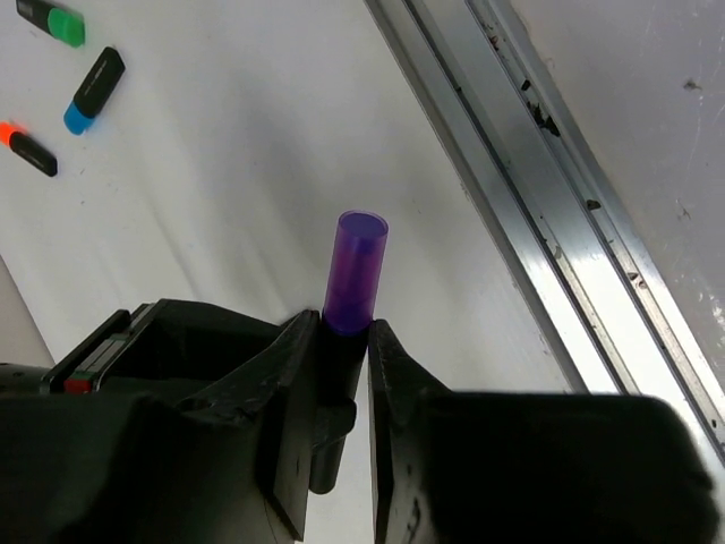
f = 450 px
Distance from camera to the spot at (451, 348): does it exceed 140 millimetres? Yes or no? Yes
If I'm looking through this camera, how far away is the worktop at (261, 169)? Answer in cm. 34.0 centimetres
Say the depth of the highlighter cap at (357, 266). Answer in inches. 5.0 inches
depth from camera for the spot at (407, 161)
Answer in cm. 27.3 centimetres
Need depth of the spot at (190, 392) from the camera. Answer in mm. 132 millimetres
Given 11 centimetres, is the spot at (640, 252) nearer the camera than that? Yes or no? No
